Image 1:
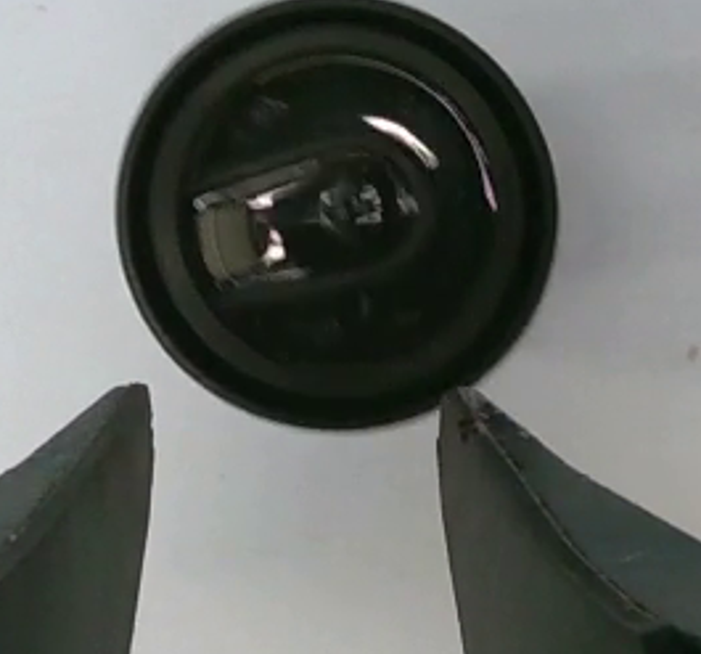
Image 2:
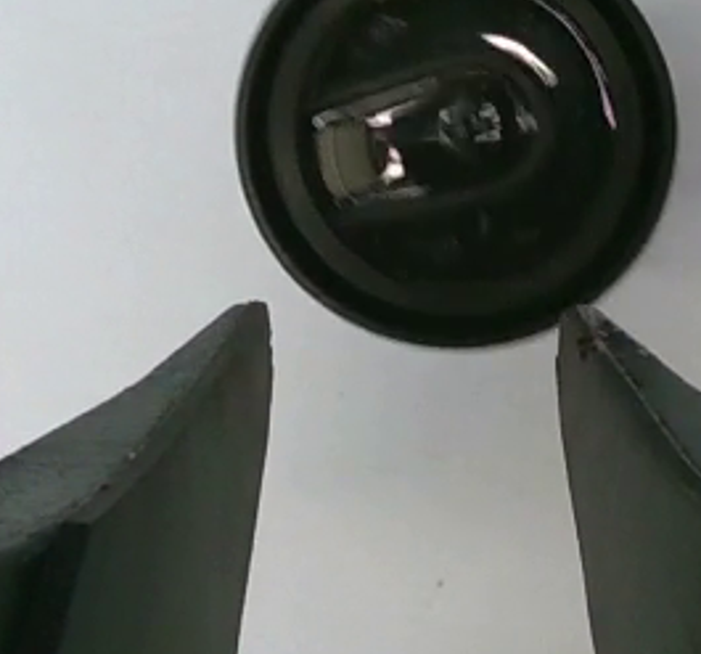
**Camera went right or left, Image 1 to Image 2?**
left

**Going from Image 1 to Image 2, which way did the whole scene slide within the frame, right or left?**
right

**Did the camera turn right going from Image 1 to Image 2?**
no

